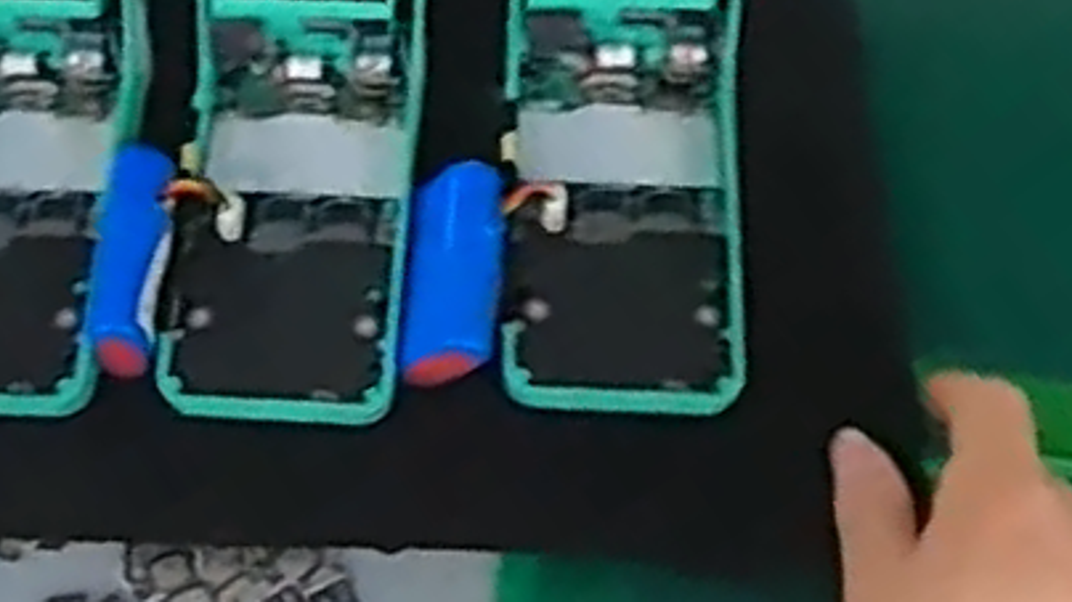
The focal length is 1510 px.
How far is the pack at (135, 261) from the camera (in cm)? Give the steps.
Endpoints: (148, 145), (111, 375)
Actual size ≈ 7.4 cm
Size in the image = √((148 − 111)² + (375 − 145)²) = 233 px
Distance = focal length × actual size / size in the image = 1510 × 7.4 / 233 = 48.0 cm
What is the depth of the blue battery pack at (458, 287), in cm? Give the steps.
Endpoints: (460, 161), (446, 382)
Actual size ≈ 6.9 cm
Size in the image = √((460 − 446)² + (382 − 161)²) = 221 px
Distance = focal length × actual size / size in the image = 1510 × 6.9 / 221 = 47.1 cm
